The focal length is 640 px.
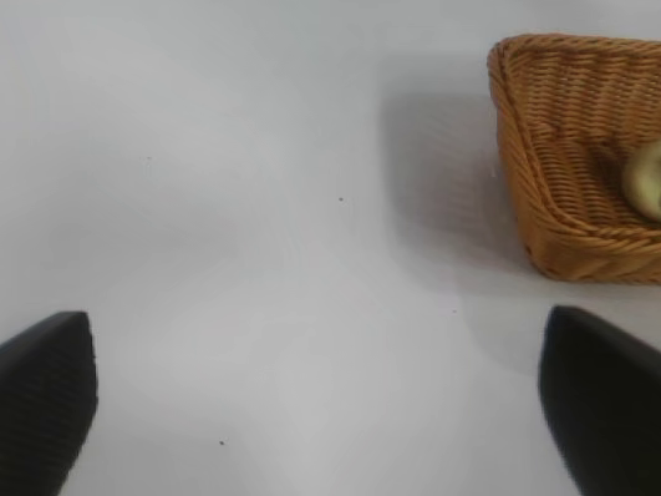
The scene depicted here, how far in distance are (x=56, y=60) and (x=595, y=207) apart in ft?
1.53

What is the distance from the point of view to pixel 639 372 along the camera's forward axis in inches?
3.72

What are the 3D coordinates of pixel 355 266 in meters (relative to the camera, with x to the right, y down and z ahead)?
(0.017, 0.012, 0.444)

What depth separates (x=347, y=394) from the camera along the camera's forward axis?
38.8cm

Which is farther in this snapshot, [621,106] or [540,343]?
[621,106]

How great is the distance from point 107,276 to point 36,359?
337 mm

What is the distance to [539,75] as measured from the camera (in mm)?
511

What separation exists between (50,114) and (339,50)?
263mm

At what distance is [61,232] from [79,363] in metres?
0.35

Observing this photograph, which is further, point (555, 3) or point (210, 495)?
point (555, 3)

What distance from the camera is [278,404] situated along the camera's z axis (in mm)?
381

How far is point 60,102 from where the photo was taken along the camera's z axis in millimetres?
525

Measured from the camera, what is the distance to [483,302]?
0.44 meters

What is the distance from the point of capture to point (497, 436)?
0.38 m

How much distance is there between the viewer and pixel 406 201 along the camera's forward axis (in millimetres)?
484

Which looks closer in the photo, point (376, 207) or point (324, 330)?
point (324, 330)

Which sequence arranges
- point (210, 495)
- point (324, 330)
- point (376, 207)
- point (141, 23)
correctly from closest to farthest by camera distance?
point (210, 495)
point (324, 330)
point (376, 207)
point (141, 23)

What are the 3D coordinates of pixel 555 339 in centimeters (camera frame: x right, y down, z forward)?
(4.1, 1.7, 11.9)

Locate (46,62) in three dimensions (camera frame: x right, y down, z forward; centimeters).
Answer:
(-24.9, -16.3, 55.9)

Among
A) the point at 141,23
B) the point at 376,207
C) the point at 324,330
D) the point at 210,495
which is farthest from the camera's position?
the point at 141,23

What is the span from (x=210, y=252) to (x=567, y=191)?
0.27 meters

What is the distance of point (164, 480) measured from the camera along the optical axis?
352 mm

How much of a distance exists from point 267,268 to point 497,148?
0.23 metres
